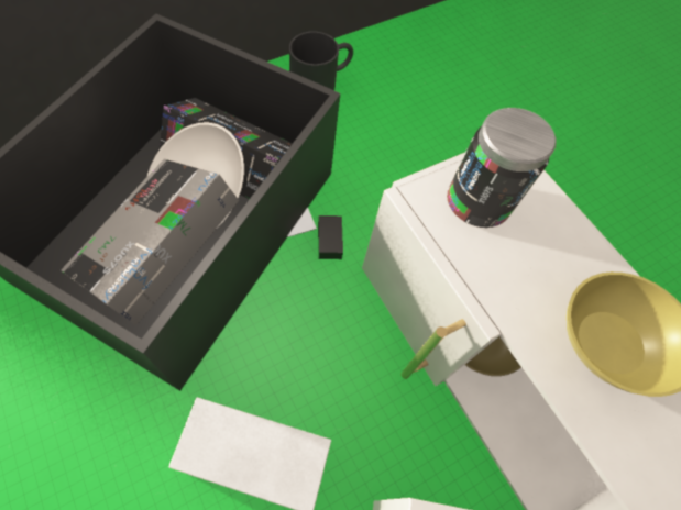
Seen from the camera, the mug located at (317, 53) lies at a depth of 84.8 centimeters.
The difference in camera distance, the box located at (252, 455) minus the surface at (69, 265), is -7.5 centimeters.
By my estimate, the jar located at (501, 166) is 42.9 centimeters from the camera.
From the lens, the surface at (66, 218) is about 67.3 centimeters away.
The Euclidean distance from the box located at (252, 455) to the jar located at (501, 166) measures 37.5 centimeters.
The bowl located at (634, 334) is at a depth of 46.6 centimeters.
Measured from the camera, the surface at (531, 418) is 61.0 centimeters away.
